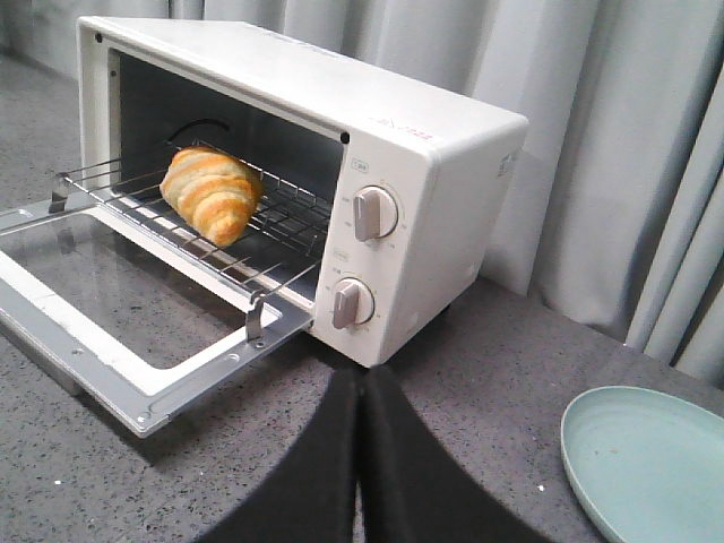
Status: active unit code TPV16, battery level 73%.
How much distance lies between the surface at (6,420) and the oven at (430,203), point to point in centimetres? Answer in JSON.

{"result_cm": 31.1}

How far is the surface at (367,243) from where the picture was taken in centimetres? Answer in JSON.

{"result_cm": 40.4}

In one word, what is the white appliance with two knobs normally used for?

Heating

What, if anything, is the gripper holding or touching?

Nothing visible.

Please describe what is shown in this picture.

A white toaster oven with its door open and a croissant on its wire rack stands on a dark speckled surface, with a pale green plate to the right and a light-coloured curtain behind.

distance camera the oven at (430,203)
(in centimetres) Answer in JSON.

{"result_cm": 38.2}

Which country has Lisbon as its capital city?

Lisbon is the capital city of Portugal.

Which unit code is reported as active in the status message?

The active unit code is TPV16.

